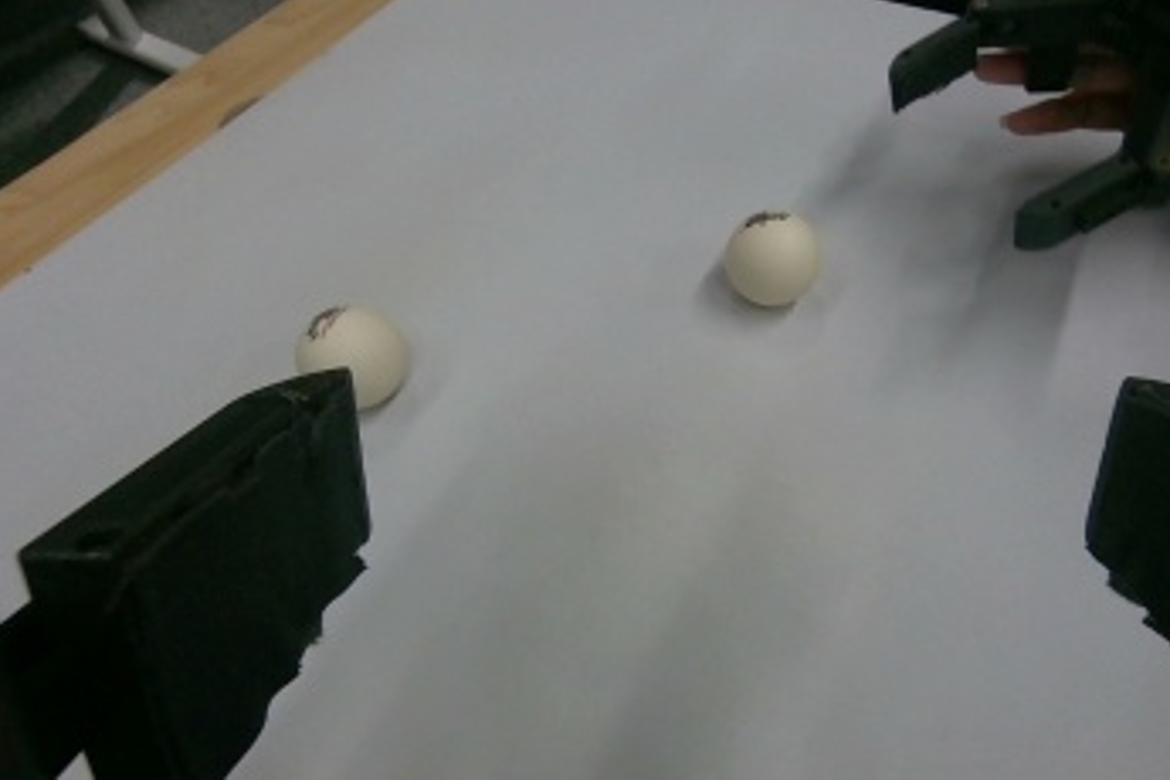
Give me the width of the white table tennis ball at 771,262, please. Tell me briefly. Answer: Around 39 mm across.
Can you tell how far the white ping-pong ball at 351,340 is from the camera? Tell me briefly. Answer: Maybe 270 mm.
